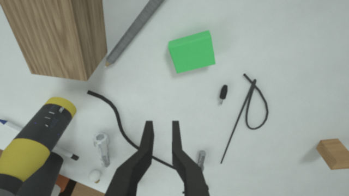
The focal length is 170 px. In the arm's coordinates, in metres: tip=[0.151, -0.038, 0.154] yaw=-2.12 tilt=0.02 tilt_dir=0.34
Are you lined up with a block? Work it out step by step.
Block: at (192, 52)
Where the gripper would land: (167, 70)
Gap right in the picture ≈ 0.028 m
Gap up in the picture ≈ 0.036 m
Picture right, in the arm's axes = (cos(yaw), sin(yaw)) = (cos(-2.12), sin(-2.12)) = (-0.522, -0.853)
Picture up, in the arm's axes = (-sin(yaw), cos(yaw)) = (0.853, -0.522)
Move = gap right × picture right + gap up × picture up = 0.028 × (-0.522, -0.853) + 0.036 × (0.853, -0.522) = (0.016, -0.043) m
New position = tip + move = (0.151, -0.038) + (0.016, -0.043) = (0.167, -0.081) m
Distance to move = √(0.016² + (-0.043)²) = 0.046 m
Lined up (within 0.02 m)? 0.046 ≥ 0.02, so no
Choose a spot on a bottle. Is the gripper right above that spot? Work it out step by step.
Bottle: at (33, 144)
Where the gripper would land: (167, 70)
Gap right in the picture ≈ -0.152 m
Gap up in the picture ≈ -0.052 m
Picture right, in the arm's axes = (cos(yaw), sin(yaw)) = (cos(-2.12), sin(-2.12)) = (-0.522, -0.853)
Picture up, in the arm's axes = (-sin(yaw), cos(yaw)) = (0.853, -0.522)
Move = gap right × picture right + gap up × picture up = -0.152 × (-0.522, -0.853) + (-0.052) × (0.853, -0.522) = (0.035, 0.157) m
New position = tip + move = (0.151, -0.038) + (0.035, 0.157) = (0.186, 0.119) m
Distance to move = √(0.035² + 0.157²) = 0.161 m
Lined up (within 0.02 m)? 0.161 ≥ 0.02, so no
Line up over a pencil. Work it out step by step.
Pencil: at (133, 30)
Where the gripper would land: (167, 70)
Gap right in the picture ≈ -0.035 m
Gap up in the picture ≈ 0.055 m
Picture right, in the arm's axes = (cos(yaw), sin(yaw)) = (cos(-2.12), sin(-2.12)) = (-0.522, -0.853)
Picture up, in the arm's axes = (-sin(yaw), cos(yaw)) = (0.853, -0.522)
Move = gap right × picture right + gap up × picture up = -0.035 × (-0.522, -0.853) + 0.055 × (0.853, -0.522) = (0.065, 0.001) m
New position = tip + move = (0.151, -0.038) + (0.065, 0.001) = (0.216, -0.037) m
Distance to move = √(0.065² + 0.001²) = 0.065 m
Lined up already (within 0.02 m)? 0.065 ≥ 0.02, so no
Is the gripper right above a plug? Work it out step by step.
Plug: at (223, 94)
Where the gripper would land: (167, 70)
Gap right in the picture ≈ 0.076 m
Gap up in the picture ≈ -0.030 m
Picture right, in the arm's axes = (cos(yaw), sin(yaw)) = (cos(-2.12), sin(-2.12)) = (-0.522, -0.853)
Picture up, in the arm's axes = (-sin(yaw), cos(yaw)) = (0.853, -0.522)
Move = gap right × picture right + gap up × picture up = 0.076 × (-0.522, -0.853) + (-0.030) × (0.853, -0.522) = (-0.065, -0.049) m
New position = tip + move = (0.151, -0.038) + (-0.065, -0.049) = (0.086, -0.087) m
Distance to move = √((-0.065)² + (-0.049)²) = 0.081 m
Lined up (within 0.02 m)? 0.081 ≥ 0.02, so no
